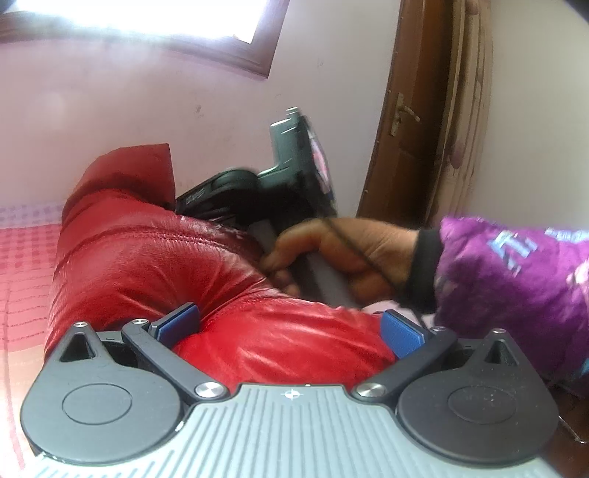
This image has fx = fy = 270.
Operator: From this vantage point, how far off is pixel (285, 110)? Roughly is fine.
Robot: 58 centimeters
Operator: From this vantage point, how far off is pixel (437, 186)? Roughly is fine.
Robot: 111 centimeters
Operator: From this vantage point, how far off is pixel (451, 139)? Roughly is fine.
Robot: 104 centimeters
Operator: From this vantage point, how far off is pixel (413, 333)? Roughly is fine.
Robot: 10 centimeters
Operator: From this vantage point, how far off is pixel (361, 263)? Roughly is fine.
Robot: 21 centimeters
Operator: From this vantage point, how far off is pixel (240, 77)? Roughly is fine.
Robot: 48 centimeters
